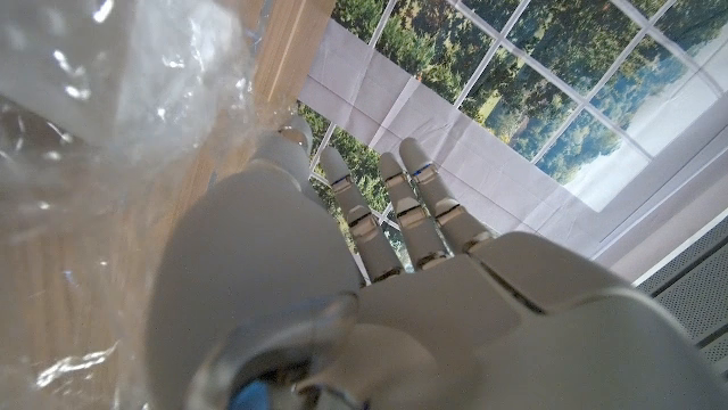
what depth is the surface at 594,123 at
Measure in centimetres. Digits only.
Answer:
49.3
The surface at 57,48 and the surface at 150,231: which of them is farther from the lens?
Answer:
surface at 150,231
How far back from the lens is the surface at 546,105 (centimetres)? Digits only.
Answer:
48.9
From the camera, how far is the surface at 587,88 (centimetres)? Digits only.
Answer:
47.1
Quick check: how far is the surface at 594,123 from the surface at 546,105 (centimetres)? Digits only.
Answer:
10.1
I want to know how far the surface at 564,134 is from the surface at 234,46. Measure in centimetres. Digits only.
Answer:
59.4
